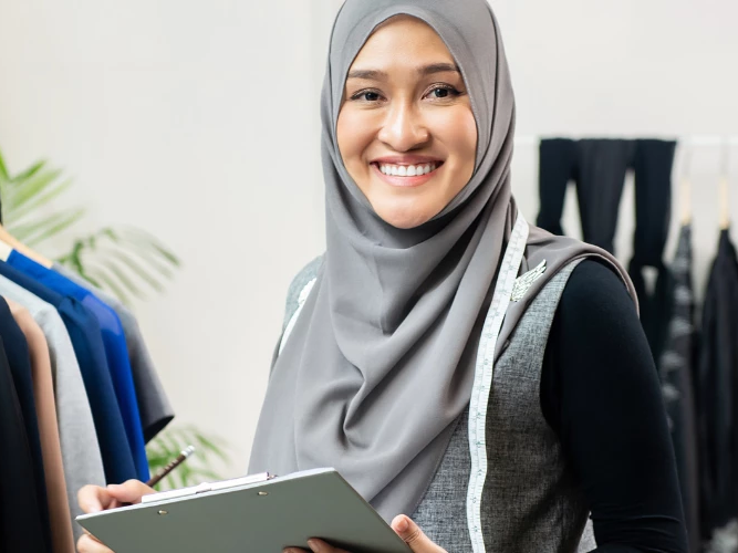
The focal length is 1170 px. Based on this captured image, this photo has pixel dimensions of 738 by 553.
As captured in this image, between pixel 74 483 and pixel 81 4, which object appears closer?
pixel 74 483

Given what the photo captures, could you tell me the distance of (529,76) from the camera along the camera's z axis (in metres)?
2.95

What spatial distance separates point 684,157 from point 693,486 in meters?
0.82

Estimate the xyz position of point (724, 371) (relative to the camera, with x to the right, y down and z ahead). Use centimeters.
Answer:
(77, 21, 256)

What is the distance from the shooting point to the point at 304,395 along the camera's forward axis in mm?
1254

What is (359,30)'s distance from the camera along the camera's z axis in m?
1.16

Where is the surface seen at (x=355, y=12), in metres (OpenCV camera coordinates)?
(-0.01, -0.26, 1.17)

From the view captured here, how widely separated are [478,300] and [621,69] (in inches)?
76.2

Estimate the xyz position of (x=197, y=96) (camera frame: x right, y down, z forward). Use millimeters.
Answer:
(-465, -488, 3165)

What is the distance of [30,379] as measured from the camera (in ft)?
4.68

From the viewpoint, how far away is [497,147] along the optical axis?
120 centimetres

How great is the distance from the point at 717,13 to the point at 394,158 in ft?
6.60

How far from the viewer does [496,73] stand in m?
1.21

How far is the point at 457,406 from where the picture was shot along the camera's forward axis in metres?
1.13

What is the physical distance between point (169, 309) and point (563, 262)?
2204 mm

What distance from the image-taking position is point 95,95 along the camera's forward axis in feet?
10.2

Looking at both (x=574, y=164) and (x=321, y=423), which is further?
(x=574, y=164)

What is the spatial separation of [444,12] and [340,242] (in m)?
0.28

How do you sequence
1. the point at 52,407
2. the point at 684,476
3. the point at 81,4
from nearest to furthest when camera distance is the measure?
the point at 52,407 < the point at 684,476 < the point at 81,4

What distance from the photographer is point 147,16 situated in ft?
10.3

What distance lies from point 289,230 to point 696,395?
3.93 feet

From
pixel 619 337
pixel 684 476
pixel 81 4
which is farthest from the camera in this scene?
pixel 81 4

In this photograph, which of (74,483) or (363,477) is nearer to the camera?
(363,477)
